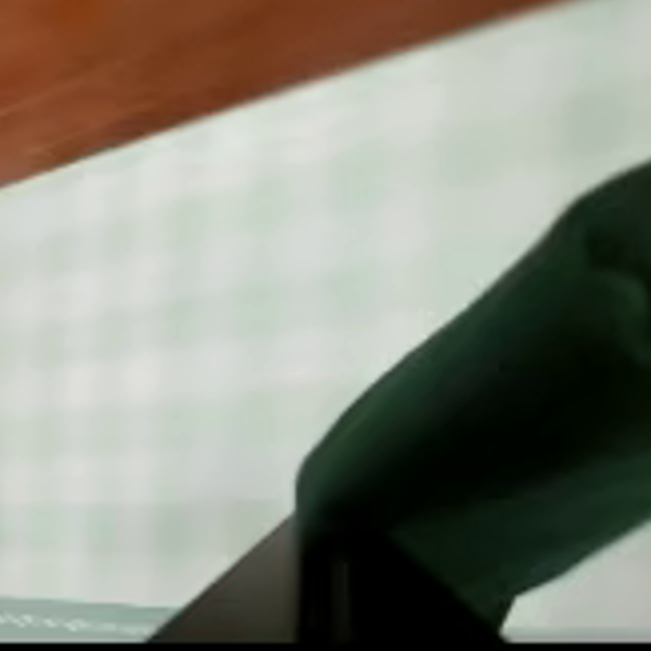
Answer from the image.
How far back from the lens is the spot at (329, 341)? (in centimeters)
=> 61.8 cm
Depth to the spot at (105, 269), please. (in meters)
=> 0.764 m
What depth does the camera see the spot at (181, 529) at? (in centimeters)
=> 68.3 cm
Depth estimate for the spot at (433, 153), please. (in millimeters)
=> 585 mm
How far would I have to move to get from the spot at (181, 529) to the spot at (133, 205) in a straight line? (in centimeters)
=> 26.5 cm
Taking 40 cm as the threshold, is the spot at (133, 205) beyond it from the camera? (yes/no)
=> Yes
